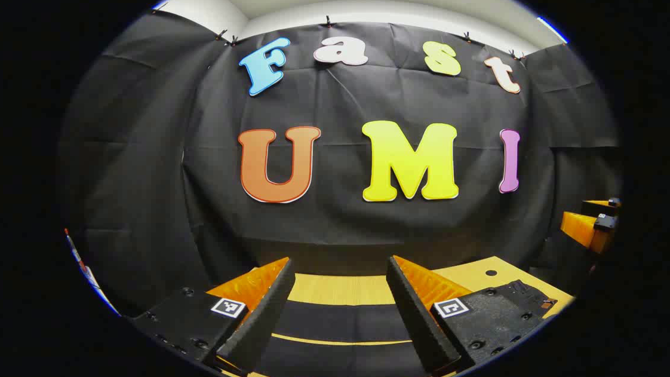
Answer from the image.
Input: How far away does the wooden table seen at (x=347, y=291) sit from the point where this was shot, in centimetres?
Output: ~53.3 centimetres
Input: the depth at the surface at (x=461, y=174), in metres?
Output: ~0.588 metres
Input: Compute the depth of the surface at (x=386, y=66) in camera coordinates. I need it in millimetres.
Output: ~599 millimetres
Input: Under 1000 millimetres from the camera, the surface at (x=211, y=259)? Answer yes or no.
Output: yes
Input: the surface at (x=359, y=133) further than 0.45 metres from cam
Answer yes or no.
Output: yes
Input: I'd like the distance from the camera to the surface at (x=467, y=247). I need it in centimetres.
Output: ~60.2 centimetres
